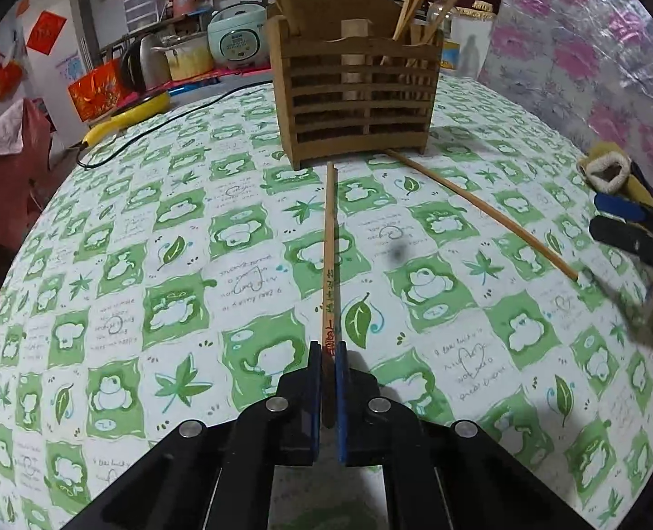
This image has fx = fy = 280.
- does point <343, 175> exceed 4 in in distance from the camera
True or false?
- True
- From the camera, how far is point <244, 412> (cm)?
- Maybe 6.9 cm.
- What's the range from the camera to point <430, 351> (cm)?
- I'd estimate 12.6 cm.
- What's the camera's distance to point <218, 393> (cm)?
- 11.2 cm, roughly.
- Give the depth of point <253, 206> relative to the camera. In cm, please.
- Close to 20.0 cm.
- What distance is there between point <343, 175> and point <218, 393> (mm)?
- Roughly 188 mm in a straight line.
